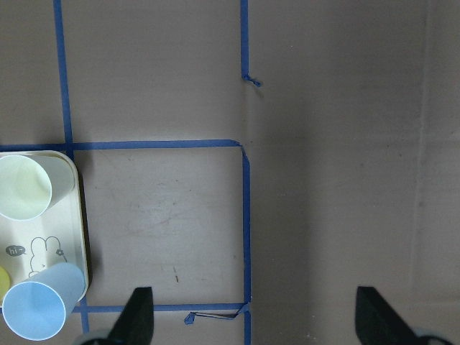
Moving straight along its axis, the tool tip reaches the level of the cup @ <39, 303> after 274 mm.
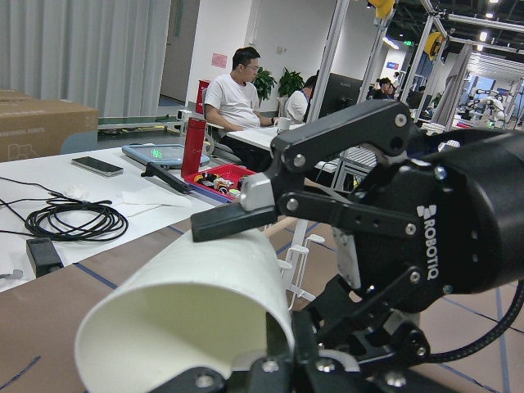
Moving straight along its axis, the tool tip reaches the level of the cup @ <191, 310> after 34 mm.
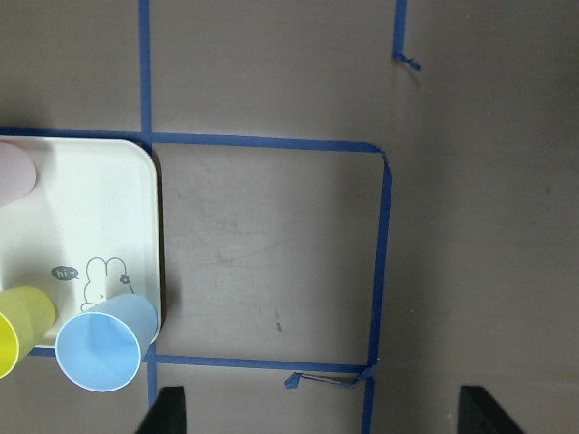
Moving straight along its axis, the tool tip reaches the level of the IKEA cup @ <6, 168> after 244 mm.
